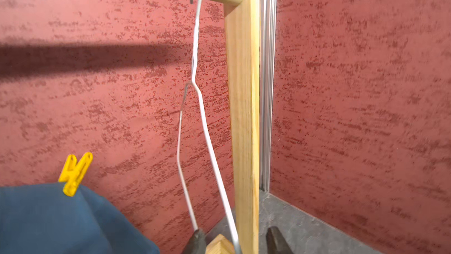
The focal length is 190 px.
how far forward must the claw go to be level with the yellow clothespin at (72, 173)
Give it in m. Return JSON.
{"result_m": 0.114}
Camera view: the yellow clothespin at (72, 173) left or right of the gripper? Return JSON.
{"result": "left"}
